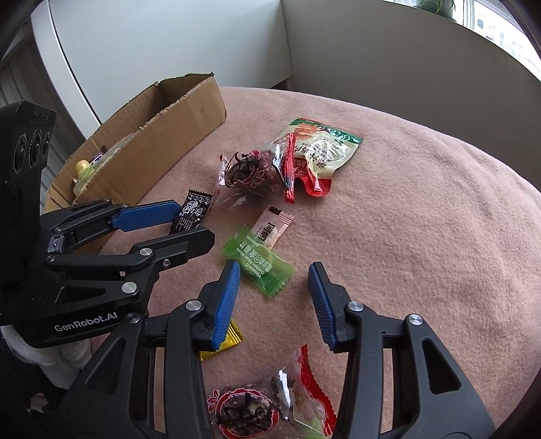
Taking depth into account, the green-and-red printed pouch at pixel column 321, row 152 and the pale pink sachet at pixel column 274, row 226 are 7.6 cm apart.
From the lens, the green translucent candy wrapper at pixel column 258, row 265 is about 13.0 cm away.
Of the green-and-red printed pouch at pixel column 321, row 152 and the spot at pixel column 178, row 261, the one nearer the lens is the spot at pixel column 178, row 261.
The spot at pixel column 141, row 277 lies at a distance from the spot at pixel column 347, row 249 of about 12.2 cm.
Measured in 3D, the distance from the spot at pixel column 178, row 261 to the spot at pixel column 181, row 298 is 4.3 cm.
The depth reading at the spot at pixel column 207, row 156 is 20.8 cm.
